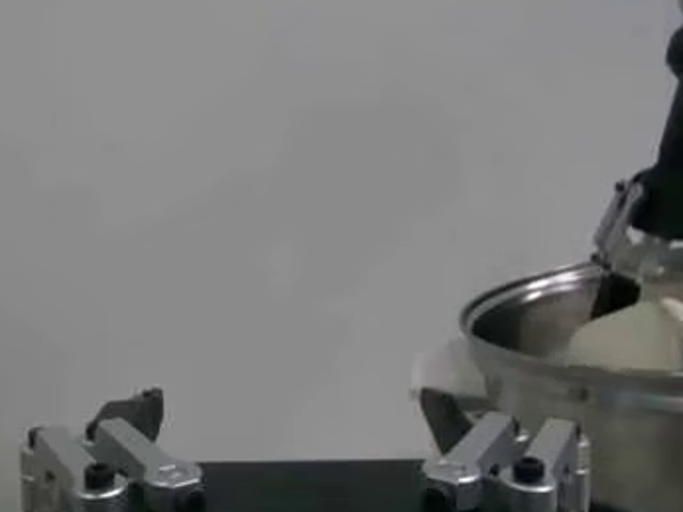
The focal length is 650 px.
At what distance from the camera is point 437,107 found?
69.1 cm

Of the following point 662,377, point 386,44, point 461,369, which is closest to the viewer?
point 662,377

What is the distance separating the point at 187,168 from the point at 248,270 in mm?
129

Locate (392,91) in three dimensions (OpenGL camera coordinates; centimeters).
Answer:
(5.1, 17.2, -68.7)

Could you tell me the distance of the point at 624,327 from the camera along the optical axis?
372 millimetres

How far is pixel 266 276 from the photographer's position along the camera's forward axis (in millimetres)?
705

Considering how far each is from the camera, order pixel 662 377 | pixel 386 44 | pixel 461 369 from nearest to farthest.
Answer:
pixel 662 377 < pixel 461 369 < pixel 386 44

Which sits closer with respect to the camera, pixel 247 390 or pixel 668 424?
pixel 668 424

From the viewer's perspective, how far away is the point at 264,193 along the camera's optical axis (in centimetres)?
69.4

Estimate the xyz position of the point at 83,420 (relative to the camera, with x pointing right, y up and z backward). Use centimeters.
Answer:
(-29.7, -18.9, -71.4)

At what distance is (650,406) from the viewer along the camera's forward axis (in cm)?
28.4

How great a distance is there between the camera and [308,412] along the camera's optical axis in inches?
28.48

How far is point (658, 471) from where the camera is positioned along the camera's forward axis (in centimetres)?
28.9

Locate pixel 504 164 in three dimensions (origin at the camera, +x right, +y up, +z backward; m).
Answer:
(0.167, 0.096, -0.701)

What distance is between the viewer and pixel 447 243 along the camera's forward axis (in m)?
0.71

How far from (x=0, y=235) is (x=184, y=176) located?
22.1 centimetres

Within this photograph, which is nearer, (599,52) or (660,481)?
(660,481)

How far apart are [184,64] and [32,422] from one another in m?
0.44

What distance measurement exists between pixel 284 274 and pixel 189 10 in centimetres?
29.9

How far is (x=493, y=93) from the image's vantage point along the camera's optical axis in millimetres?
691

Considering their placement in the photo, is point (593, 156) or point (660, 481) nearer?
point (660, 481)

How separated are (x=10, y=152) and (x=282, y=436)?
1.438 ft

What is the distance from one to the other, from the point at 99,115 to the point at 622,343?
1.815 feet
